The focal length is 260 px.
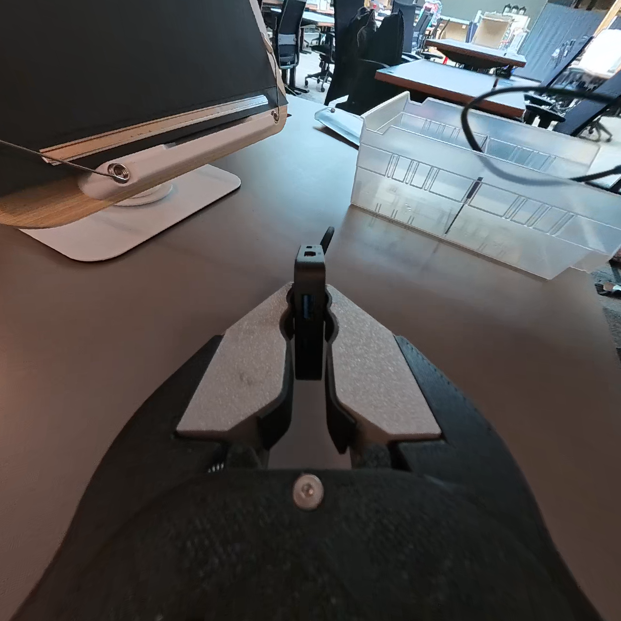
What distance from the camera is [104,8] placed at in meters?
0.16

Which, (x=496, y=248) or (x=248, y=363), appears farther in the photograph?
(x=496, y=248)

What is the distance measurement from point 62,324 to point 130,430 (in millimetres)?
191

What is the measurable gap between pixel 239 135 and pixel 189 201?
0.11 metres

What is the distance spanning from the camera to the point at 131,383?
174 mm

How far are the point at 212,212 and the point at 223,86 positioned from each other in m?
0.12

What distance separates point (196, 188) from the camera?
0.33 metres

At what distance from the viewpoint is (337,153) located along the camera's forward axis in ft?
1.59

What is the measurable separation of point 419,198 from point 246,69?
0.741 feet

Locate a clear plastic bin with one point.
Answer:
(437, 181)

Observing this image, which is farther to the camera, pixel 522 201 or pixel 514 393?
pixel 522 201

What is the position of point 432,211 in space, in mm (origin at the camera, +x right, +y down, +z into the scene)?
(149, -122, 319)

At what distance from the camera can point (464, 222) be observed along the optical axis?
0.31 m

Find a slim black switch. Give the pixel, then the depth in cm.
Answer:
(309, 285), 11.0 cm

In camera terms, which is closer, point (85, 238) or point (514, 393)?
point (514, 393)

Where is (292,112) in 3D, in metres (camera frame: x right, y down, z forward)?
(-0.043, -0.462, 0.609)

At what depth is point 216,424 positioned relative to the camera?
2.59 inches

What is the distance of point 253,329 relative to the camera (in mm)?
98

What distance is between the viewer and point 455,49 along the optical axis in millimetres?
1971
